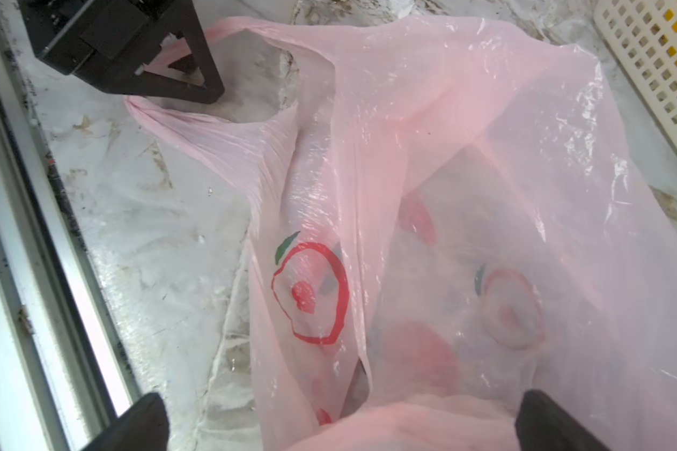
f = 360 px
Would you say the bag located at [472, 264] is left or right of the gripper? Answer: right
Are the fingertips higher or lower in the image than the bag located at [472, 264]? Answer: lower
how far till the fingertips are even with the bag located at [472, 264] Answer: 0.143 metres
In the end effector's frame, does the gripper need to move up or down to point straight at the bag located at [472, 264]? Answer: down
